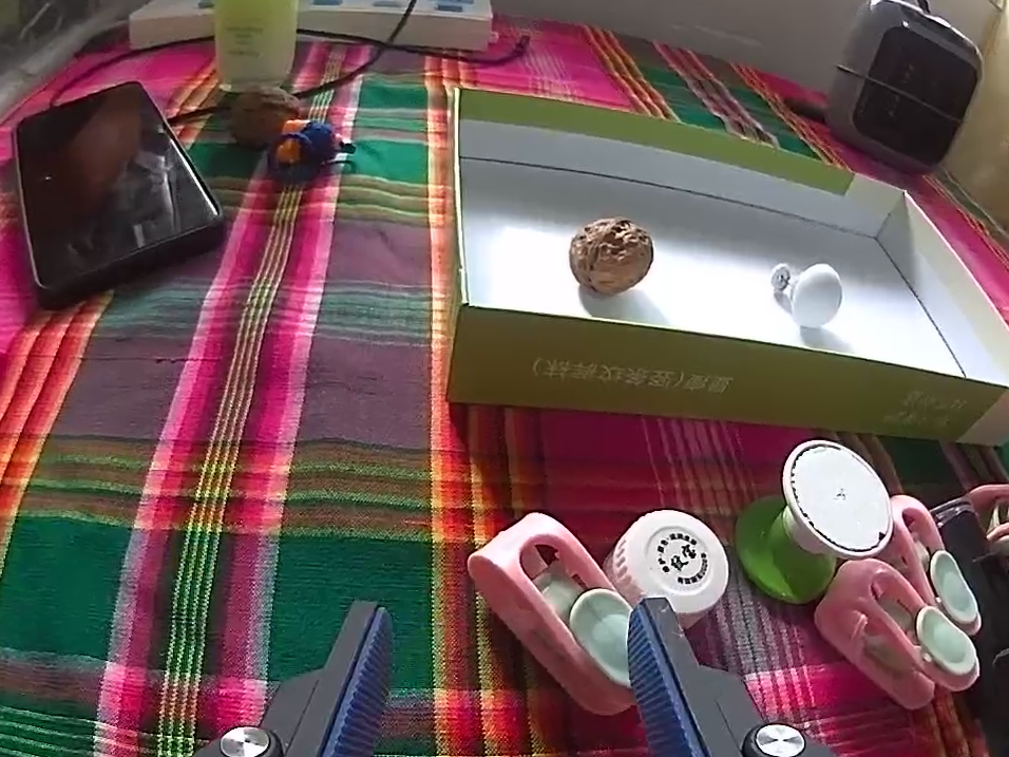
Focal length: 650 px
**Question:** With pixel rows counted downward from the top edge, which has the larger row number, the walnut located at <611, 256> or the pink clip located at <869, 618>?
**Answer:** the pink clip

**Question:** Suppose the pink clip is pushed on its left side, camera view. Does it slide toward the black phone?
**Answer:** no

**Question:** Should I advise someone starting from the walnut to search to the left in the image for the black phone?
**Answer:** yes

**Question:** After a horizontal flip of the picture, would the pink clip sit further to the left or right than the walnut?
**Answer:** left

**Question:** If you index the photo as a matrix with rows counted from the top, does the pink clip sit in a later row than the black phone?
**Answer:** yes

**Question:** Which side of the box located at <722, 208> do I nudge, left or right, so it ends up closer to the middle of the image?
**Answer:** right

